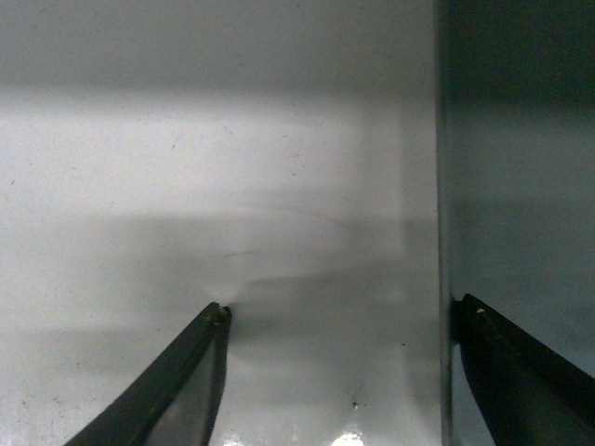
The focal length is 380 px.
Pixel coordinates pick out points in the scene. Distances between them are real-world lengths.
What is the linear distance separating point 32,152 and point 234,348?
8.0 cm

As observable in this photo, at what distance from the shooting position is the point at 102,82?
0.106m

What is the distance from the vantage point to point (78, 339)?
0.341 ft

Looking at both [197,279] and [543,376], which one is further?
[197,279]

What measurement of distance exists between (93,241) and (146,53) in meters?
0.055

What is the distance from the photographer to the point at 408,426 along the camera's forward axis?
0.102 meters

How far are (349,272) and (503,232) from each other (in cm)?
4.5

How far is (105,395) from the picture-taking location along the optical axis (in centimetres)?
10.2

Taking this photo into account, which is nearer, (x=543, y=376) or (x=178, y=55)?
(x=543, y=376)

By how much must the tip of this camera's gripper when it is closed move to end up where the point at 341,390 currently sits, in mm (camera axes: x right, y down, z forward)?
(1, 24, 9)

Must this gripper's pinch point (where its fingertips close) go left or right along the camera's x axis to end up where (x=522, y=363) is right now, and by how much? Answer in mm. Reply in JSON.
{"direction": "right", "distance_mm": 34}

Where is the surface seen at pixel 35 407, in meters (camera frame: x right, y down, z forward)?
(-0.075, 0.048, 0.102)

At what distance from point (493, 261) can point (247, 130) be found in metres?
0.078

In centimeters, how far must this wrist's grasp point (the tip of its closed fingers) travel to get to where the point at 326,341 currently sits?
1.3

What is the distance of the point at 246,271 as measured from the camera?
0.324 feet

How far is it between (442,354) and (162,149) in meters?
0.094

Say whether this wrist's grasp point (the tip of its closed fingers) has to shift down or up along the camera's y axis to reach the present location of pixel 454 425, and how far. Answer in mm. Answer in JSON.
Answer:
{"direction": "down", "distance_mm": 29}

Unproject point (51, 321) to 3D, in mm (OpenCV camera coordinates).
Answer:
(-71, 25, 104)

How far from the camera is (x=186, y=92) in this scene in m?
0.102

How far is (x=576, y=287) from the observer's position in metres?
0.104

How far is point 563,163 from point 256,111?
8.9 cm

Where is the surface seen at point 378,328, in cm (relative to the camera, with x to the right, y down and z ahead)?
(1.9, 2.5, 9.8)

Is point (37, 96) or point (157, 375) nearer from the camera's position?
point (157, 375)

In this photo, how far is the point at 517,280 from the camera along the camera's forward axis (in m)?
0.106

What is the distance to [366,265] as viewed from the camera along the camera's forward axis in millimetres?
101
